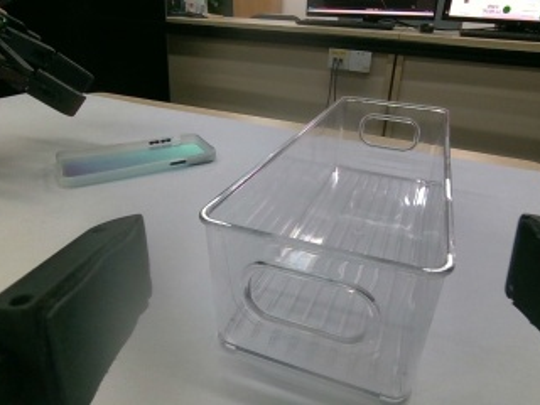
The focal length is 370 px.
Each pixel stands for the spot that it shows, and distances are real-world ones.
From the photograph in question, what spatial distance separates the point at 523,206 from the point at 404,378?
9.68 inches

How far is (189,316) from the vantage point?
20.3 cm

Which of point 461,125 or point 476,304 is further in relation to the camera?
point 461,125

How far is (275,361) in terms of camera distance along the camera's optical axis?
0.17m

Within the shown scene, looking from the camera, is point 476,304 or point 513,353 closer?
point 513,353

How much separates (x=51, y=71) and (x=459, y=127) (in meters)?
1.43

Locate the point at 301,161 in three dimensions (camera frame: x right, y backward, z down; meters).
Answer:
(0.023, -0.264, -0.030)

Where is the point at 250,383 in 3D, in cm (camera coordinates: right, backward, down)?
(-0.9, -16.7, 8.2)

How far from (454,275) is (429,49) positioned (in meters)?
0.97

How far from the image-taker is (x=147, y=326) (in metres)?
0.20

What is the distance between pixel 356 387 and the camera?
0.527 feet

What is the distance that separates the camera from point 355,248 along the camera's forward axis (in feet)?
0.84

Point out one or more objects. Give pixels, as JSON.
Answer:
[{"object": "bin", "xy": [343, 245]}]

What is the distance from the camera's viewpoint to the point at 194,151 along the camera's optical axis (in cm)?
41.9

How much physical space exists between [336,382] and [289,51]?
1527 mm

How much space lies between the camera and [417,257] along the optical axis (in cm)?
24.5

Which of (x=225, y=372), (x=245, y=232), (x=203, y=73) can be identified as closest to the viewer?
(x=245, y=232)

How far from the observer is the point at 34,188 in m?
0.34
